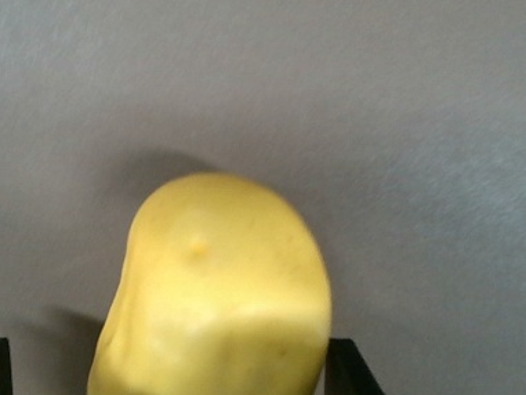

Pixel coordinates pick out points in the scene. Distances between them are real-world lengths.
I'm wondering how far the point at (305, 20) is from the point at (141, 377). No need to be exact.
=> about 4 inches
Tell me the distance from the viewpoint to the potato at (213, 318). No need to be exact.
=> about 5 inches
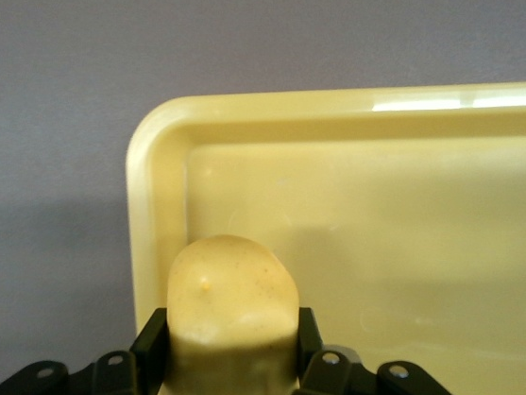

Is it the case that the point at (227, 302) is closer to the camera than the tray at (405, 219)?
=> yes
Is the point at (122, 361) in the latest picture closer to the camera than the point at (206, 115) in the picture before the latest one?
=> yes
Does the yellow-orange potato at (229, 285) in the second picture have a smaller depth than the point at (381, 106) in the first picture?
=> yes
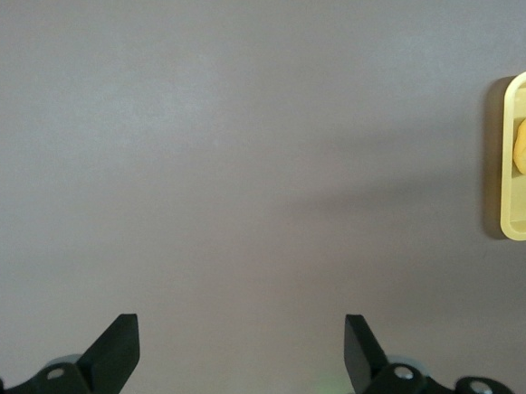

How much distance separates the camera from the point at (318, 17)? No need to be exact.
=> about 20 inches
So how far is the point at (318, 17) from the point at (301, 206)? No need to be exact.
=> about 11 inches
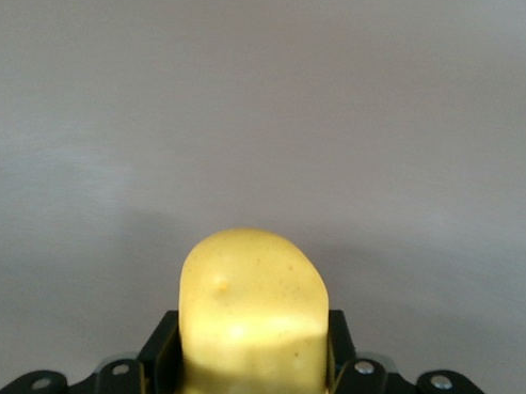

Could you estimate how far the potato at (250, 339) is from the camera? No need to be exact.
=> about 5 inches
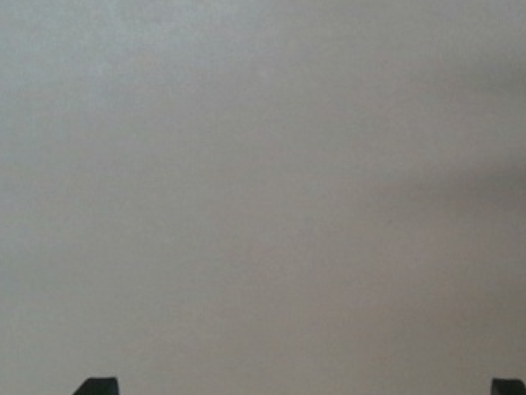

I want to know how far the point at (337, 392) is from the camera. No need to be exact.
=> about 24 inches
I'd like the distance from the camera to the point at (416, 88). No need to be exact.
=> about 21 inches
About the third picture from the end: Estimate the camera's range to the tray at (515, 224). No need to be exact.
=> about 23 inches
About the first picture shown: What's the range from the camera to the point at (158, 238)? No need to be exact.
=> about 5 inches
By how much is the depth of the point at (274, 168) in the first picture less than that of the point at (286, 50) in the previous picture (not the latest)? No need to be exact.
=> 4 inches
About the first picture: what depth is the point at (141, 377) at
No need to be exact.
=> about 5 inches
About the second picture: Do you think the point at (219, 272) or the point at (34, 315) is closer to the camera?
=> the point at (219, 272)
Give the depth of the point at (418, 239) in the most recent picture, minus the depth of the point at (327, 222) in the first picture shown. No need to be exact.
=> 16 inches
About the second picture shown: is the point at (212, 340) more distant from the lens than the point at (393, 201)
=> no
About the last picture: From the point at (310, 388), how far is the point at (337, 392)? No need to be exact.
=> about 1 inch
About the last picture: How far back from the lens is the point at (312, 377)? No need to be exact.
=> about 24 inches
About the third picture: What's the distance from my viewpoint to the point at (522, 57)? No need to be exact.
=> about 21 inches
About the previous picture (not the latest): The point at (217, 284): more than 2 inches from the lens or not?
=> yes
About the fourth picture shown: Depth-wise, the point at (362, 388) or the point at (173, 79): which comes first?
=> the point at (362, 388)
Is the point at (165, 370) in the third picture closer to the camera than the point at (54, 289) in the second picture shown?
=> no
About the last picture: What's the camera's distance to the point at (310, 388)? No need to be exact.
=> about 24 inches
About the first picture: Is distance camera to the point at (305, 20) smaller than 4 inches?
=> no
